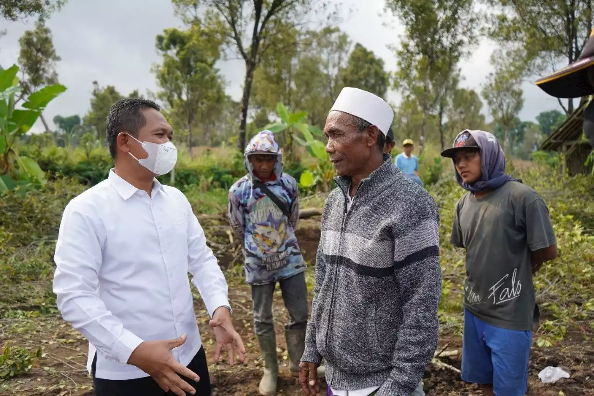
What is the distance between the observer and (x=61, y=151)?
1195cm

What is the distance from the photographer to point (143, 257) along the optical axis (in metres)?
1.75

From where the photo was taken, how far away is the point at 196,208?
924 cm

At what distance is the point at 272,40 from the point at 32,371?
15.4 metres

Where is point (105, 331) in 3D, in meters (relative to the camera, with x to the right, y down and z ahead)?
(-0.66, 0.46, 1.52)

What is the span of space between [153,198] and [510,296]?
200 centimetres

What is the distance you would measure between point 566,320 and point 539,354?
0.83m

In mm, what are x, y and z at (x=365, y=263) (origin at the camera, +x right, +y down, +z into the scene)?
(260, 247, 1653)

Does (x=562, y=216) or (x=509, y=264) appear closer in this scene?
(x=509, y=264)

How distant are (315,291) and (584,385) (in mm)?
2594

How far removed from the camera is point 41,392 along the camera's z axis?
130 inches

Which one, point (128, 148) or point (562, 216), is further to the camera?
point (562, 216)

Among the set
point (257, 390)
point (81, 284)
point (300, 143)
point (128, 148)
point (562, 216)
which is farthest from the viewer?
point (300, 143)

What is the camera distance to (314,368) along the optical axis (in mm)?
1921

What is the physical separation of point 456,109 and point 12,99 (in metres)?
41.2

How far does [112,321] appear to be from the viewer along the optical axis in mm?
1550

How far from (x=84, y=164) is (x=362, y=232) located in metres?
11.7

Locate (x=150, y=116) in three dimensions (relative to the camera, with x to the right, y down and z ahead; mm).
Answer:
(-641, -355, 1910)

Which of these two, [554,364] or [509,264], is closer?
[509,264]

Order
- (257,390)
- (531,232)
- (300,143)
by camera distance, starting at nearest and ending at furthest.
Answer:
(531,232)
(257,390)
(300,143)

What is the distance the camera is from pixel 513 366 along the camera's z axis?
2.41 metres

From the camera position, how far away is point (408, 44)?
19.4 meters

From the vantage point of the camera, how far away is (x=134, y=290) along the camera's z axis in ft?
5.73
